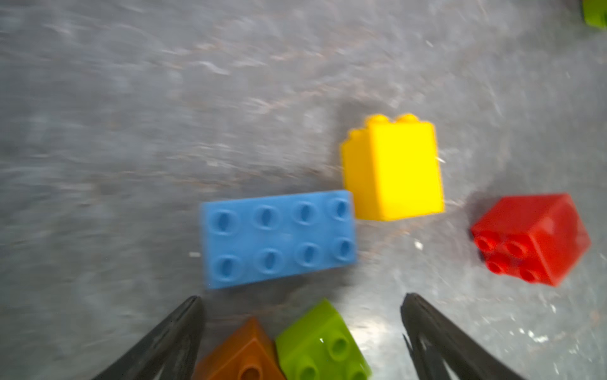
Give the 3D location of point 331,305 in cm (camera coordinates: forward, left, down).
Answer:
(11.2, -1.6, 5.6)

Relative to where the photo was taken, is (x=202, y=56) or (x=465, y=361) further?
(x=202, y=56)

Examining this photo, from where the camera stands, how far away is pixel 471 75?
0.147 meters

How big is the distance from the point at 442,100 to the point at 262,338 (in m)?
0.166

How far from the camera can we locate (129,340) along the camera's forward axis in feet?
0.294

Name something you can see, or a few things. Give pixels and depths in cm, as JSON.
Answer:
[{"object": "glossy yellow cube", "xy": [392, 171], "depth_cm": 9.0}, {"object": "flat blue brick", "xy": [279, 239], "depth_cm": 8.7}]

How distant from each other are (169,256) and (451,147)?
172 millimetres

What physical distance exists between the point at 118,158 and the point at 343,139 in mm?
108

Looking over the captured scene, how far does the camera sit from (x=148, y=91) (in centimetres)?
9.7

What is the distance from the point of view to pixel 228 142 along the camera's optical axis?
0.343 ft

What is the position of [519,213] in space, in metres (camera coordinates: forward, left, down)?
(0.125, -0.128, 0.012)

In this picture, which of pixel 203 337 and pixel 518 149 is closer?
pixel 203 337

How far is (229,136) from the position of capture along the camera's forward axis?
0.105 meters

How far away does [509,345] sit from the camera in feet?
0.463

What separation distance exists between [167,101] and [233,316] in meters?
0.099

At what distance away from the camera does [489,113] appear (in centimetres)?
14.9

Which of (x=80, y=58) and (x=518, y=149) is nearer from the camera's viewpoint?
(x=80, y=58)

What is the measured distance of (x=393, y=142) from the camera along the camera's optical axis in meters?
0.091
